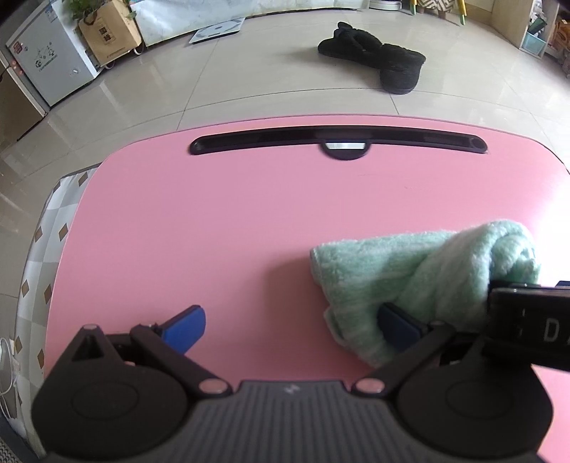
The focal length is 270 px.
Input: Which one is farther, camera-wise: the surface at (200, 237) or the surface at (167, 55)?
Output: Of the pair the surface at (200, 237) and the surface at (167, 55), the one farther out is the surface at (167, 55).
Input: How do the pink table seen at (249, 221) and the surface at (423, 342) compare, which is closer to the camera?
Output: In this photo, of the pink table seen at (249, 221) and the surface at (423, 342), the one closer to the camera is the surface at (423, 342).
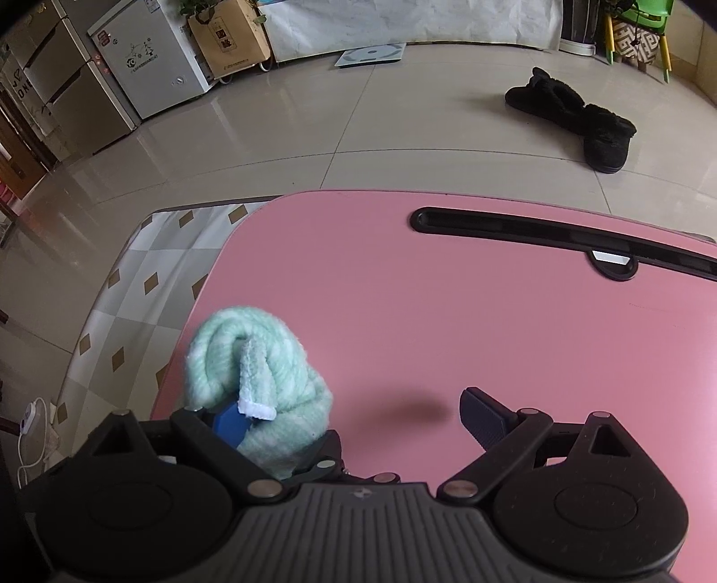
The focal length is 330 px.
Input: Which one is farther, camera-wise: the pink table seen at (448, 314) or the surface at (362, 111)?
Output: Of the pair the pink table seen at (448, 314) and the surface at (362, 111), the one farther out is the surface at (362, 111).
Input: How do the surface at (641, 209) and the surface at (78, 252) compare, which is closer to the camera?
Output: In this photo, of the surface at (641, 209) and the surface at (78, 252), the one closer to the camera is the surface at (641, 209).
